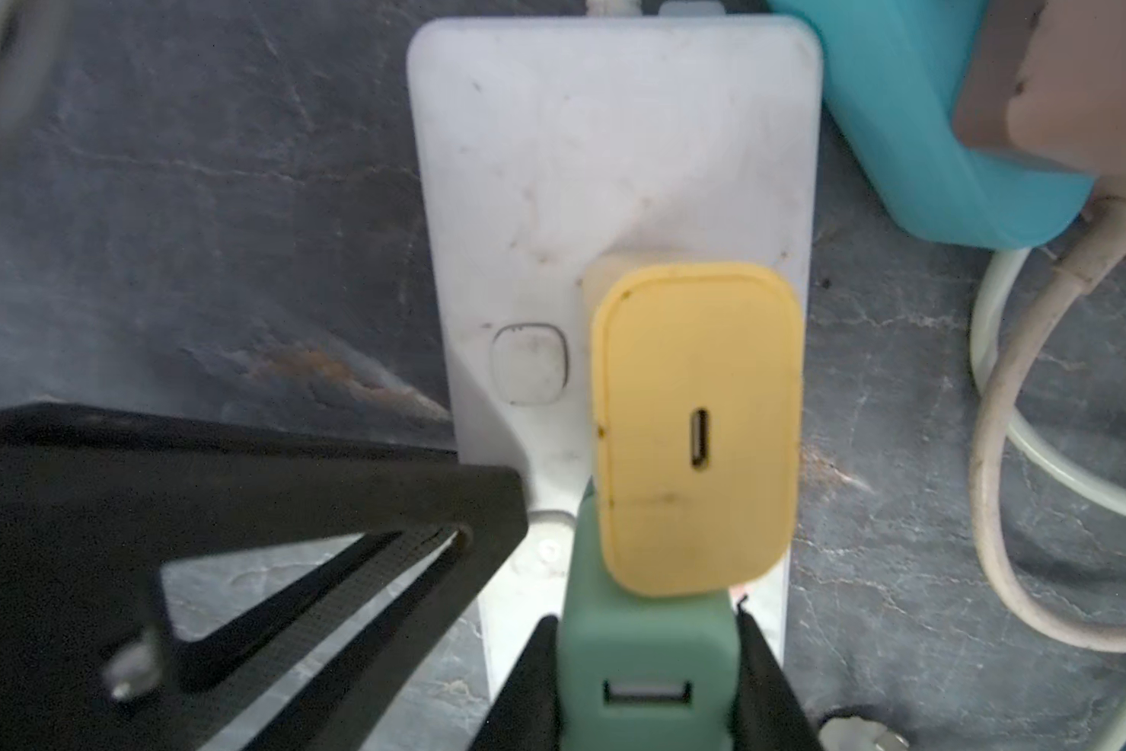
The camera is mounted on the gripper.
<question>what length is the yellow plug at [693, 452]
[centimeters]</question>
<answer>4.3 cm</answer>
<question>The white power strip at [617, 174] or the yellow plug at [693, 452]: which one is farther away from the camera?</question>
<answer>the white power strip</answer>
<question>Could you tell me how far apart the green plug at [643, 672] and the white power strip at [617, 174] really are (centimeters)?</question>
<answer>8.0 cm</answer>
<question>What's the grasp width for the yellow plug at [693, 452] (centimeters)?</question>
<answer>2.8 cm</answer>
